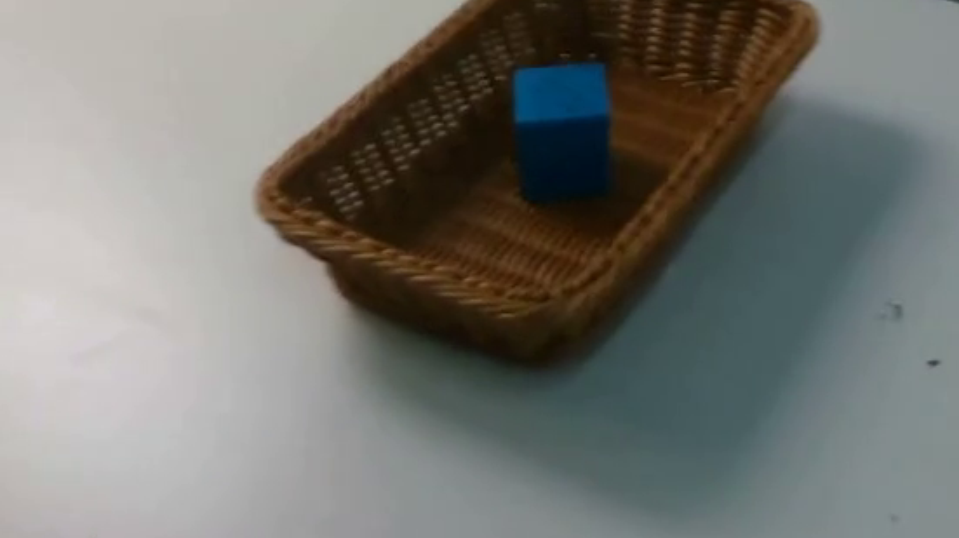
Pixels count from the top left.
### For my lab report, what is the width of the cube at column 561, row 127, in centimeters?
5.0

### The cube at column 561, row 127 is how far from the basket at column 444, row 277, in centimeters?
12.9

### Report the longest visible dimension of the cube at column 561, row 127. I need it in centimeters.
7.2

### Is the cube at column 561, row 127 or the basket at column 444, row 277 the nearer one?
basket

